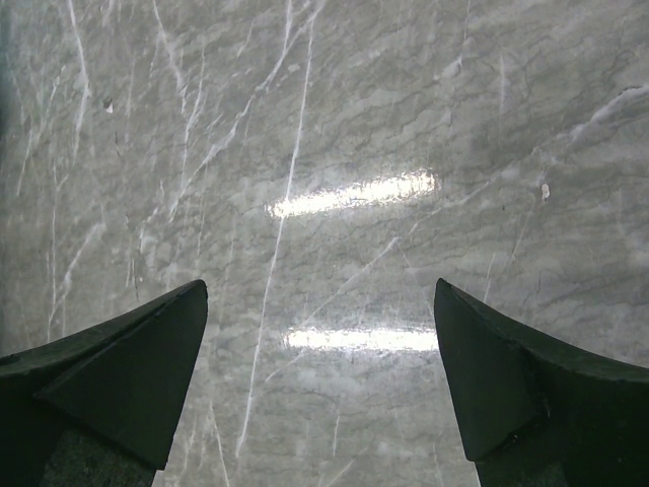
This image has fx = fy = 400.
Compared with pixel (419, 467), is pixel (589, 307) farther from the camera? Answer yes or no. -> no
How much more remote from the camera is pixel (231, 221) than pixel (604, 177), in mm? -> around 113 mm
i need the depth for pixel (291, 364)
(Unit: mm) -> around 286 mm
